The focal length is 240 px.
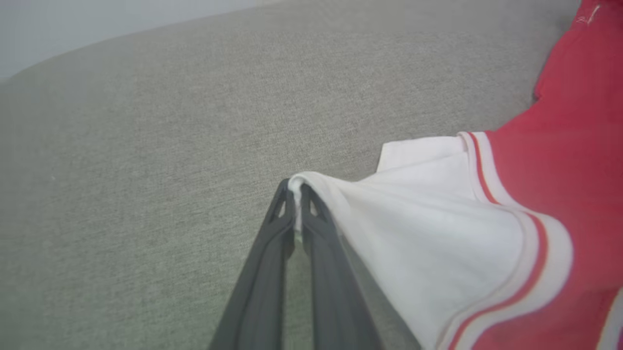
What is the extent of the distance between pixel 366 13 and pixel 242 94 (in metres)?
0.184

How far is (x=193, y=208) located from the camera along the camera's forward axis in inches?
5.86

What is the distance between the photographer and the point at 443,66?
0.684ft

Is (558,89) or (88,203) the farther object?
(558,89)

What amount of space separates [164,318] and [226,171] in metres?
0.089

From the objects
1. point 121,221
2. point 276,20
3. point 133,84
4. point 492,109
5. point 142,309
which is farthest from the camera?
point 276,20

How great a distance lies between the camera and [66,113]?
0.213 meters

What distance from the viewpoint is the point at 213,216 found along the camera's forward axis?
0.146 meters

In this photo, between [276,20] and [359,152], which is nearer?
[359,152]

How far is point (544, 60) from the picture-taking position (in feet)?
0.684

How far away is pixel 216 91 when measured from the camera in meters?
0.208

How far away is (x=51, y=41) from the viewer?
1.049 ft

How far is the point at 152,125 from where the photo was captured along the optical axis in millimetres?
191

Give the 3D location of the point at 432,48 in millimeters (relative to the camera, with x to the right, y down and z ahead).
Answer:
(115, -115, 224)

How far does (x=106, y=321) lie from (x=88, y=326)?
10mm

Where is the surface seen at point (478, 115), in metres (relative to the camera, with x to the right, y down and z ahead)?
(0.125, -0.040, 0.176)

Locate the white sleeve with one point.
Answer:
(418,219)

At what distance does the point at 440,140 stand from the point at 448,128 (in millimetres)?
20
